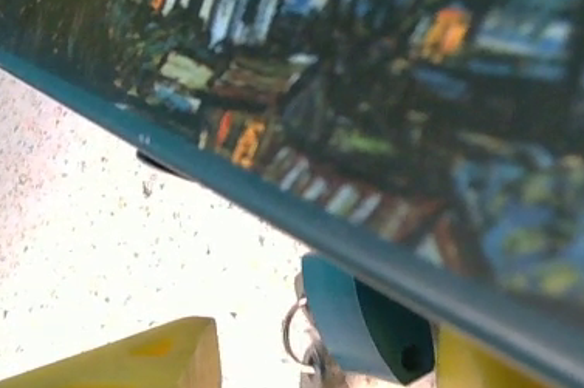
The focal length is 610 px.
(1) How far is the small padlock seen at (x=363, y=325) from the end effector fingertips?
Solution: Around 0.7 centimetres, I'd say.
